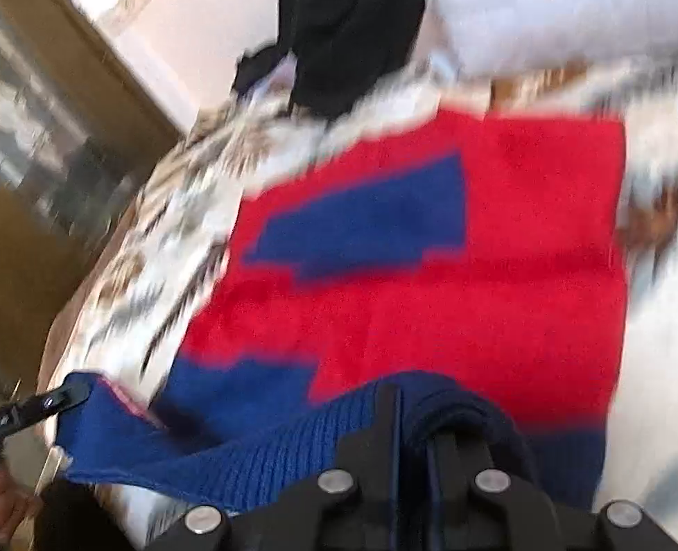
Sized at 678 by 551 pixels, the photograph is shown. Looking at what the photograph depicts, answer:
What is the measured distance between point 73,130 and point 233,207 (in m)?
0.963

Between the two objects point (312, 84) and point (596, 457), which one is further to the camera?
point (312, 84)

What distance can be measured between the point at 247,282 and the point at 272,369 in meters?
0.116

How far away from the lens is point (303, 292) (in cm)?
36.4

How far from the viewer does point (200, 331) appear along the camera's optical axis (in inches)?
16.44

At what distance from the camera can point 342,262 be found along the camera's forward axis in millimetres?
353

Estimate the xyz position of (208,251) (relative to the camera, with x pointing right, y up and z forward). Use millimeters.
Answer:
(-180, 32, 561)

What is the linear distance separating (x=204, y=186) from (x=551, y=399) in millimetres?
692

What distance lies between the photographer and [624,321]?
203mm

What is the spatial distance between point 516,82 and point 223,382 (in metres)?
0.429

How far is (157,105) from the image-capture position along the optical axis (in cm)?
132.2

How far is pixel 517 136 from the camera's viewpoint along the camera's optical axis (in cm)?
34.1

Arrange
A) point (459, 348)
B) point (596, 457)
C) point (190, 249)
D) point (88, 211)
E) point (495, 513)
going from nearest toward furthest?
point (495, 513), point (596, 457), point (459, 348), point (190, 249), point (88, 211)

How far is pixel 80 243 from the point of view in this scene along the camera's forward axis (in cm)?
118.9

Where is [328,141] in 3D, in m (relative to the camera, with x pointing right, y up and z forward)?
(-0.019, 0.192, 0.587)

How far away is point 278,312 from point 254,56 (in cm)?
93.8

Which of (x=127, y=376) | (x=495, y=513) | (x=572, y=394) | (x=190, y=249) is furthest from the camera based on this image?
(x=190, y=249)

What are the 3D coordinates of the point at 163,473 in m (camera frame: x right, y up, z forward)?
(-0.087, -0.092, 0.174)

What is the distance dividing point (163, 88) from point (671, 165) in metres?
1.510

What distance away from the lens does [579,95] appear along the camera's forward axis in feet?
1.144

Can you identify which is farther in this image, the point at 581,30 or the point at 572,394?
the point at 581,30

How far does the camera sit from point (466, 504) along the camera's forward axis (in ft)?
0.226
